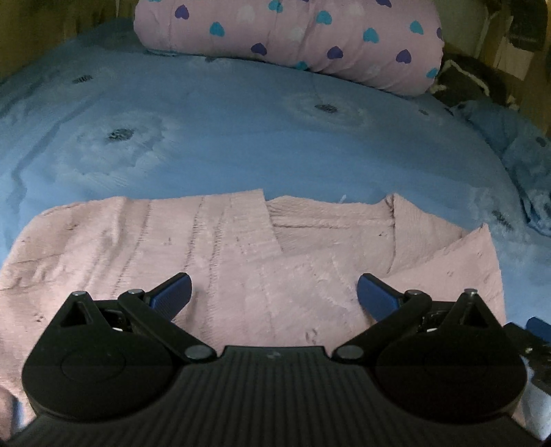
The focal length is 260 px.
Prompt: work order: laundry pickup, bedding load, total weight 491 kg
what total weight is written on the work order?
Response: 491 kg

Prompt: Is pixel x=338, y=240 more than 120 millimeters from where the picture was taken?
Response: yes

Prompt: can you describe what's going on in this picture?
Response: a rumpled light pink piece of fabric or clothing is lying on a blue sheet, with a pink pillow with blue and purple spots at the top. black gripper parts with rounded fingertips show along the bottom edge. there's some more blue fabric bunched up on the right.

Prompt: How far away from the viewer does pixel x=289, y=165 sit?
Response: It's about 299 millimeters away.

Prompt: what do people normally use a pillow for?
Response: it's for resting your head on while you sleep or lie down.

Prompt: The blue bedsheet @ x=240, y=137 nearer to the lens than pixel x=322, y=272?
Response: no

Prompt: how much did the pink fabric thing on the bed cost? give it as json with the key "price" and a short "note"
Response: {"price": null, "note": "can't tell the price from a photo"}

